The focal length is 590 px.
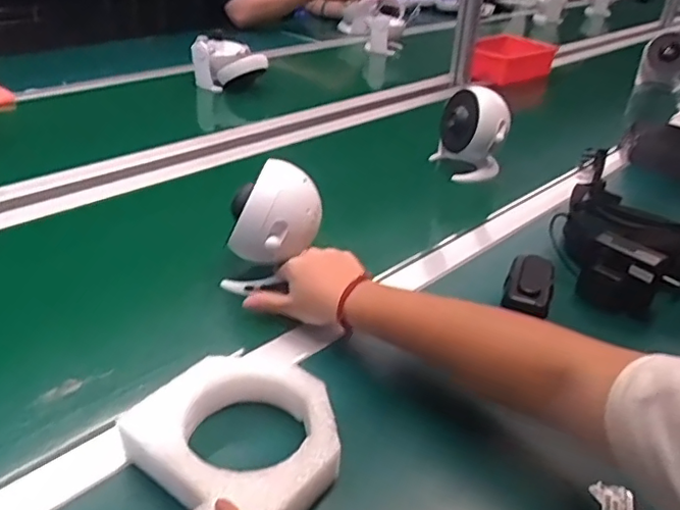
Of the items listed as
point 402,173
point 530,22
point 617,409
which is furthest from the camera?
point 530,22

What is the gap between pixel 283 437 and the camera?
0.499m

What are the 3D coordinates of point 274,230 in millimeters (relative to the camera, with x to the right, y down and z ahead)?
(-70, -27, 626)

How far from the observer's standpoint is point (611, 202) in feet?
2.641

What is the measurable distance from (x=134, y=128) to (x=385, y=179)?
58.5 cm

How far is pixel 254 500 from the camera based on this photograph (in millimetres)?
395

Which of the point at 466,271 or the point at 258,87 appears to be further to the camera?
the point at 258,87

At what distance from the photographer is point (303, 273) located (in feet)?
1.959

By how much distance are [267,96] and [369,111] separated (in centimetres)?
27.3

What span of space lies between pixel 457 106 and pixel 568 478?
0.632m

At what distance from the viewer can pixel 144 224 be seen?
0.887m

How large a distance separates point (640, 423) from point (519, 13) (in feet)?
8.001

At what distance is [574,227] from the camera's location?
2.472 ft

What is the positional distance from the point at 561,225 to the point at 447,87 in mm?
741

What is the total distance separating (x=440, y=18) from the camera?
2.241 meters

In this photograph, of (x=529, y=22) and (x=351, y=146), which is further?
(x=529, y=22)

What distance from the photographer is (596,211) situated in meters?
0.778

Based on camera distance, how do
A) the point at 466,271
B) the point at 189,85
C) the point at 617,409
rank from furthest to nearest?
the point at 189,85 → the point at 466,271 → the point at 617,409

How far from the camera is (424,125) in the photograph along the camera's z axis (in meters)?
1.204

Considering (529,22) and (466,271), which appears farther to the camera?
(529,22)

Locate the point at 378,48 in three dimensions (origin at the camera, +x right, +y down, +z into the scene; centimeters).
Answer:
(11.0, -58.7, 166.6)

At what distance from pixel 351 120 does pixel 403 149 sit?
188 mm

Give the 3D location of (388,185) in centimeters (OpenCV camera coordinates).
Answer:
(9.3, -13.3, 111.7)
